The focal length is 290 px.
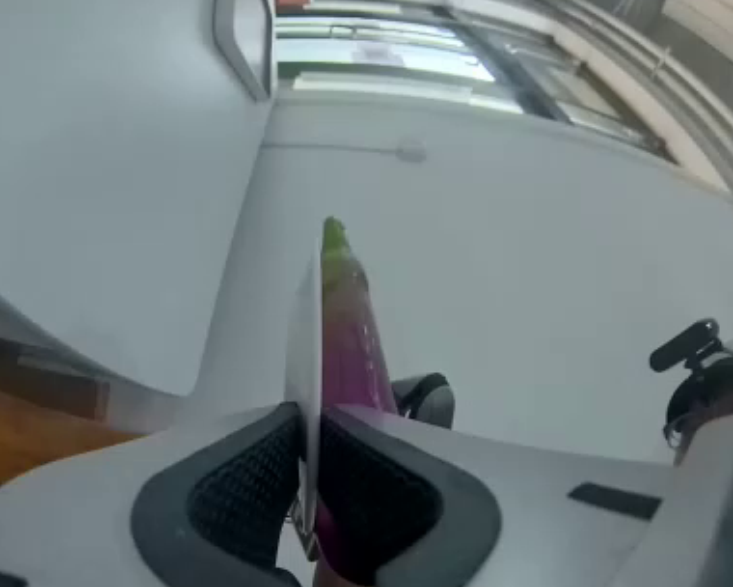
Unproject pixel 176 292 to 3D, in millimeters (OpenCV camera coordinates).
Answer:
(-229, 3, 306)

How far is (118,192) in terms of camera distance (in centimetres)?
17.6

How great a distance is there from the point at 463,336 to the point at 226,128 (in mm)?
677

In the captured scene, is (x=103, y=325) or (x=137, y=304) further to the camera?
(x=137, y=304)

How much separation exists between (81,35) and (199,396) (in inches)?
23.88

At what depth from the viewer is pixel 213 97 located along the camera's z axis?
1.115 feet

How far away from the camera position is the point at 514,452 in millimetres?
76

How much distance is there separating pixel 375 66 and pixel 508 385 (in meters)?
1.92

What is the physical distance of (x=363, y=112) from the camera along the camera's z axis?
37.54 inches

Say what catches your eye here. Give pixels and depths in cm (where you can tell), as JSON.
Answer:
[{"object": "plate", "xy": [301, 348]}, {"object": "eggplant", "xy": [350, 336], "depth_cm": 12.3}]

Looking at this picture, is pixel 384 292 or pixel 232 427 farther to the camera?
pixel 384 292

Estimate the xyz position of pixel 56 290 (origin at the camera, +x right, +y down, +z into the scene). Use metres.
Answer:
(-0.197, 0.004, 0.123)

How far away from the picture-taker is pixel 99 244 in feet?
0.53

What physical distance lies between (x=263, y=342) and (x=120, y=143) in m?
0.49

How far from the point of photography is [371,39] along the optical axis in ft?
6.18

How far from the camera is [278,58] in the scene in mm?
1522

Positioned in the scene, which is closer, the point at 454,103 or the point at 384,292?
the point at 384,292

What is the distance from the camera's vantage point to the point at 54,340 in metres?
0.12
